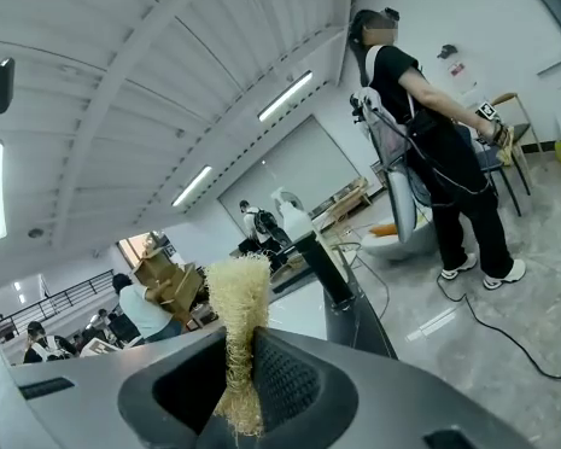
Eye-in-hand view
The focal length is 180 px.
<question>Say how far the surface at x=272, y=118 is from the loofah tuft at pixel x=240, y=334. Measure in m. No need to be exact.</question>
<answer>4.8</answer>
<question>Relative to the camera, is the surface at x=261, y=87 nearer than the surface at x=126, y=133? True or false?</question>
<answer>false</answer>
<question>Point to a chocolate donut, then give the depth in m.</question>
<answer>not in this picture</answer>
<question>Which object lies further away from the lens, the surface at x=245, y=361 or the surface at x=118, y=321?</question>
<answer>surface at x=118, y=321</answer>
